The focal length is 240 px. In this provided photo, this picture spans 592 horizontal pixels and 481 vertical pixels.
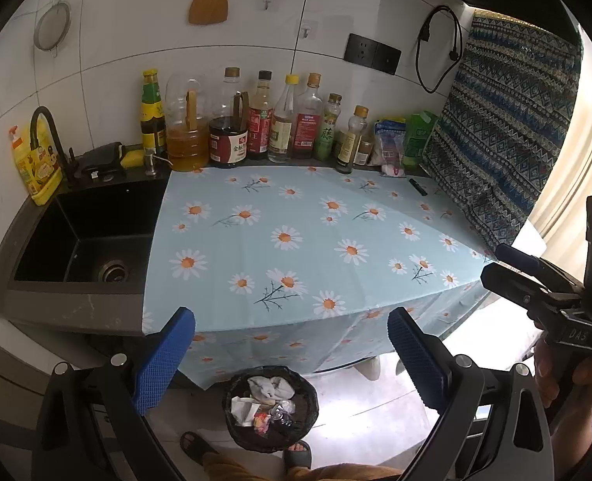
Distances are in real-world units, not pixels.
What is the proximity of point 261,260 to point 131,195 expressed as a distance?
421mm

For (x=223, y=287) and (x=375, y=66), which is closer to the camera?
(x=223, y=287)

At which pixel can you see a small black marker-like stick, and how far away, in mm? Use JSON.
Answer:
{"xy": [417, 187], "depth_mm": 691}

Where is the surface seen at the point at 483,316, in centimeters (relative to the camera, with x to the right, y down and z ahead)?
(148.6, 59.4, 140.2)

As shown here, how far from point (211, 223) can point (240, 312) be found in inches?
7.78

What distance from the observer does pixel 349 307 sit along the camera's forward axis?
37.8 centimetres

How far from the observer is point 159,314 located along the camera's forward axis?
30.9 cm

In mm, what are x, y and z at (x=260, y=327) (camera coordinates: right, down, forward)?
(-52, 128, 337)

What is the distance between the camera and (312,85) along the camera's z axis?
52.3 cm

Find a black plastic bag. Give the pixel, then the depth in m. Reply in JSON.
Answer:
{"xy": [270, 409], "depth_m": 0.544}

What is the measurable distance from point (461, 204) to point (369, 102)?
455 millimetres

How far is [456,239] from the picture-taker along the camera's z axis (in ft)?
1.85

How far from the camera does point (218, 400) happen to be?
87.5cm

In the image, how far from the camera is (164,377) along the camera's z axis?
0.07m

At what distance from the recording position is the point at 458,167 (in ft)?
2.09

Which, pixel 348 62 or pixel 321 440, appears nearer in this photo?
pixel 348 62

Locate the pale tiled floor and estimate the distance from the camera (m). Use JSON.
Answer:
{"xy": [369, 395], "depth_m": 1.018}

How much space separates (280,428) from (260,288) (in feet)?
1.57

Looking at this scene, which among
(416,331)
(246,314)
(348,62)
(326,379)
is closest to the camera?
(416,331)

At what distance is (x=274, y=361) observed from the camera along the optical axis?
1.744 feet
